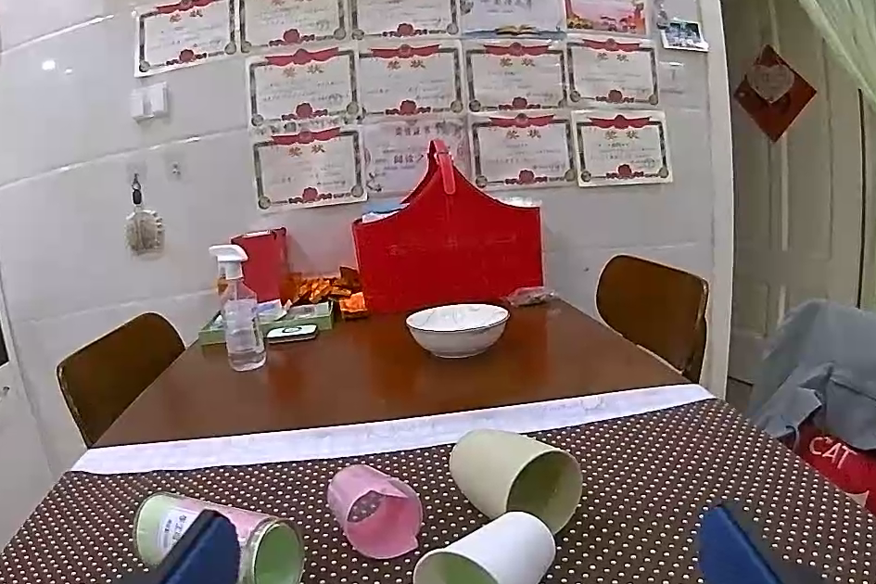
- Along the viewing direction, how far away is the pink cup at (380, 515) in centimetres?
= 45.3
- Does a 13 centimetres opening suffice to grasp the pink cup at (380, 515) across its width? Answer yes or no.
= Yes
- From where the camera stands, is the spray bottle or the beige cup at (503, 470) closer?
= beige cup
